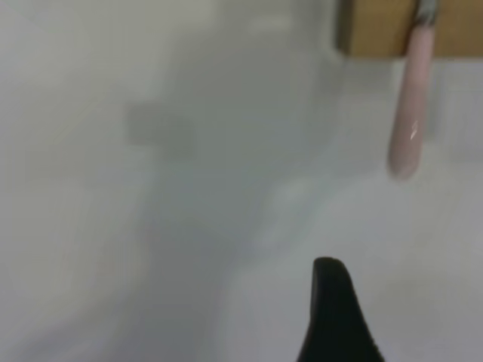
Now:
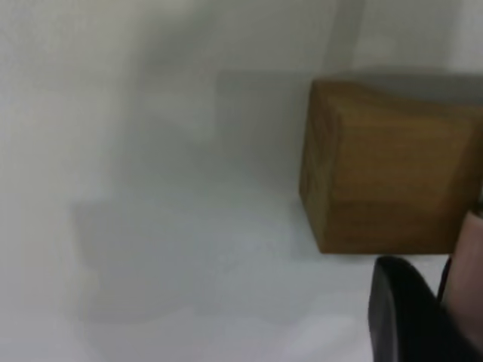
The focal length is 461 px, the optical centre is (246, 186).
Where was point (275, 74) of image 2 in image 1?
out of view
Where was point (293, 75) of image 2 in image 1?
out of view
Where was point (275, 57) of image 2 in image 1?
out of view
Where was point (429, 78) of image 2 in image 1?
out of view
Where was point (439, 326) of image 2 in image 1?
on the gripper
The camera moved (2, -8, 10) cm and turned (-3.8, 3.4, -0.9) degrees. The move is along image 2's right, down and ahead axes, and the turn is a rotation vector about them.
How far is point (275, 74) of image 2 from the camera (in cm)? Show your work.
Same point in image 1: out of view, so can't triangulate
Depth ~ 12.4 cm
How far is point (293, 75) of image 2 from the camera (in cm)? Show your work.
Same point in image 1: out of view, so can't triangulate
Depth ~ 12.3 cm
